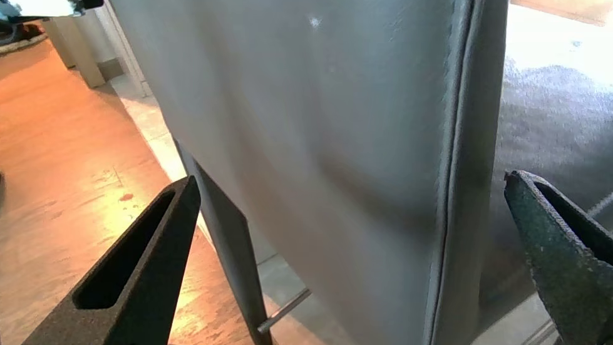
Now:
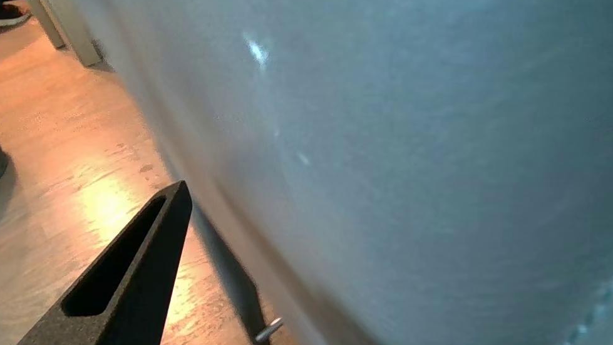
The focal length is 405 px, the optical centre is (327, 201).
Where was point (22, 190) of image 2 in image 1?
[7, 212]
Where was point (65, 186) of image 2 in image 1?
[47, 210]
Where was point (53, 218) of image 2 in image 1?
[30, 243]
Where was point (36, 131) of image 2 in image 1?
[32, 152]
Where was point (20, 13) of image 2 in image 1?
[38, 32]
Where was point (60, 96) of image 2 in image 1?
[60, 117]
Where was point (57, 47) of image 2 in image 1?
[68, 67]
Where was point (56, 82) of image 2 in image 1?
[59, 103]
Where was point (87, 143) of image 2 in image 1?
[76, 168]
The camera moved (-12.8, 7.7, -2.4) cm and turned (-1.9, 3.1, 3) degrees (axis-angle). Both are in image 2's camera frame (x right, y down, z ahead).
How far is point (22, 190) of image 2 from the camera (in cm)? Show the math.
In image 1: (7, 212)
Lens distortion: too large to triangulate
Estimated depth ≈ 115.4 cm
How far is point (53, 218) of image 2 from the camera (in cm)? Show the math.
In image 1: (30, 243)
Lens distortion: too large to triangulate
Estimated depth ≈ 105.6 cm
